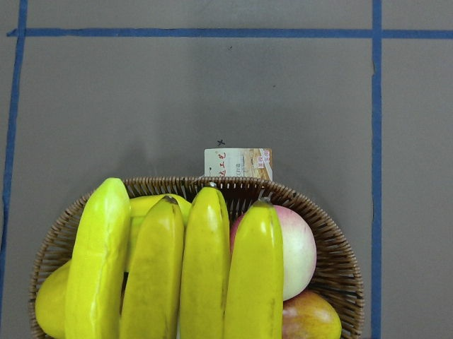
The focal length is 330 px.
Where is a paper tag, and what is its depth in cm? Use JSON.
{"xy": [222, 162], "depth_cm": 34.3}
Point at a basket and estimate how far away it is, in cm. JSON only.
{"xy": [337, 280], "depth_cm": 31.4}
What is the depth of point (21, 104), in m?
0.37
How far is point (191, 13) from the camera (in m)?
0.37
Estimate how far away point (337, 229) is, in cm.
30.1
